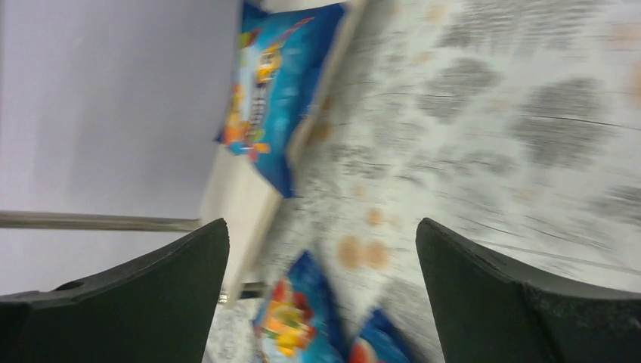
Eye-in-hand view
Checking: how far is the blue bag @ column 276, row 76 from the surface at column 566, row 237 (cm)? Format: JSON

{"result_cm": 27.4}

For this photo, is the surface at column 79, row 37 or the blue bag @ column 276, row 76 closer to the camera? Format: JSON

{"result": "blue bag @ column 276, row 76"}

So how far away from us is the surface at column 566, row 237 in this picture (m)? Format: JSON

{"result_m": 0.210}

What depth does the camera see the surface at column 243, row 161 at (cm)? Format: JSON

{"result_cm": 46.0}

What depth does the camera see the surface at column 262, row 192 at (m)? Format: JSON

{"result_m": 0.405}

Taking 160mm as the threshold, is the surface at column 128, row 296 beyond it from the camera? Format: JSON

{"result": false}

